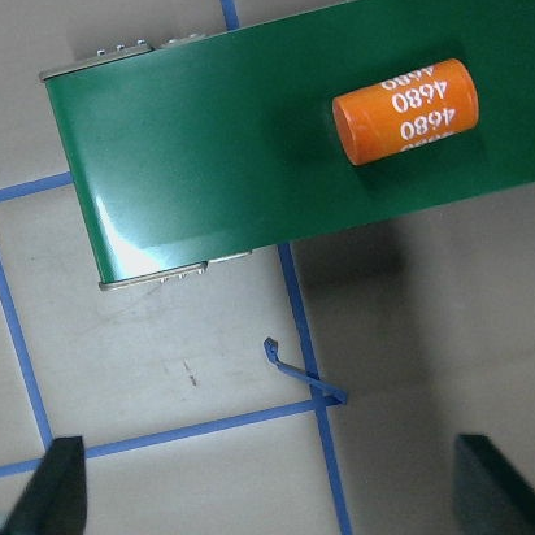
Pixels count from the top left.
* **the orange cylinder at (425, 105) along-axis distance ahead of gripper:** 22 centimetres.
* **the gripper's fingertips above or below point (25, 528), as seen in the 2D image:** Above.
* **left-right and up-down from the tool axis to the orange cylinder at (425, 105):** Right 11 centimetres / up 11 centimetres.
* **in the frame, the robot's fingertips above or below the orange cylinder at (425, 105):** Below.
